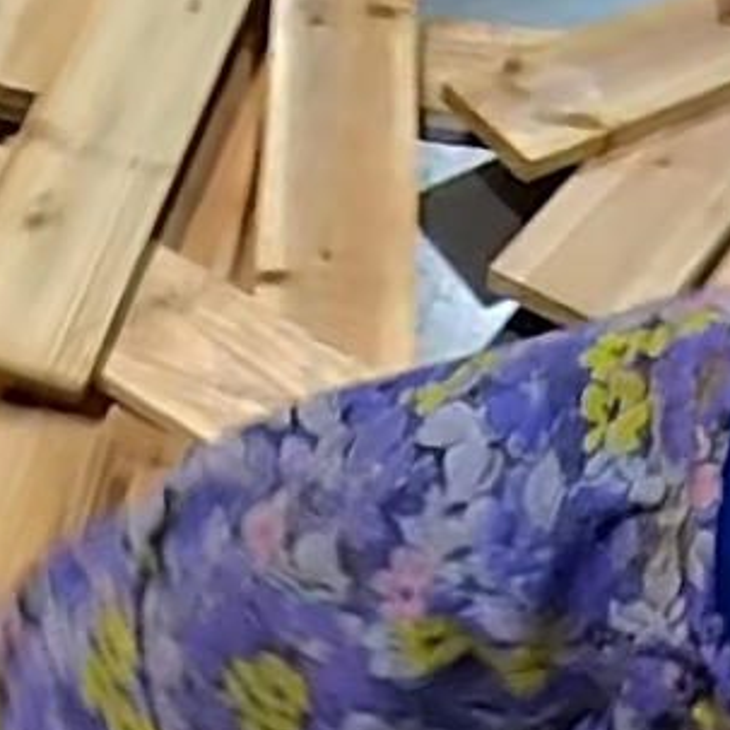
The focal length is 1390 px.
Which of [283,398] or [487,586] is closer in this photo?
[487,586]

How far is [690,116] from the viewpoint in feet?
2.415

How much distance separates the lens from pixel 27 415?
59.1cm

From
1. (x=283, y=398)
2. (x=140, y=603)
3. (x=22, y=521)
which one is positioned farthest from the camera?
(x=283, y=398)

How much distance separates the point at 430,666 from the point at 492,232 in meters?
0.444

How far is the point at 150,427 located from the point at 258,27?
0.802 feet

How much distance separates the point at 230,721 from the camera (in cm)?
38.0

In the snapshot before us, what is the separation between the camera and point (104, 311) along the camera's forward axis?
614 mm

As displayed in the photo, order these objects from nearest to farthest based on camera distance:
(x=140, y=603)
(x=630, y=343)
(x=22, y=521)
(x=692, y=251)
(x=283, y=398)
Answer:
(x=630, y=343) → (x=140, y=603) → (x=22, y=521) → (x=283, y=398) → (x=692, y=251)

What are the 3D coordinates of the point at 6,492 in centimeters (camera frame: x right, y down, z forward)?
(-15.0, 5.3, 56.7)

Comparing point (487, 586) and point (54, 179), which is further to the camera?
point (54, 179)

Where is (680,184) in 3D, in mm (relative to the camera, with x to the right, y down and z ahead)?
(156, -90, 714)

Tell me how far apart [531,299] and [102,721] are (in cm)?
34.3

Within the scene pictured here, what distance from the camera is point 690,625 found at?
29.1 cm

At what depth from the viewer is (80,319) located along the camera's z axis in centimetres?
60.7

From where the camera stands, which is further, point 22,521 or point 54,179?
point 54,179

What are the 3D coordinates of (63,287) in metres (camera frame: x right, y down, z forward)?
(-0.136, -0.035, 0.617)

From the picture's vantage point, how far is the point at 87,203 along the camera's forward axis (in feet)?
2.116

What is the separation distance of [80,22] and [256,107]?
0.338 feet

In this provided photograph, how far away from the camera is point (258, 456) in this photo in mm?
403

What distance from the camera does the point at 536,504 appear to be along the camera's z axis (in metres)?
0.308

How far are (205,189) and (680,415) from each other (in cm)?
44.1

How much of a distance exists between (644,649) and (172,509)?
154mm
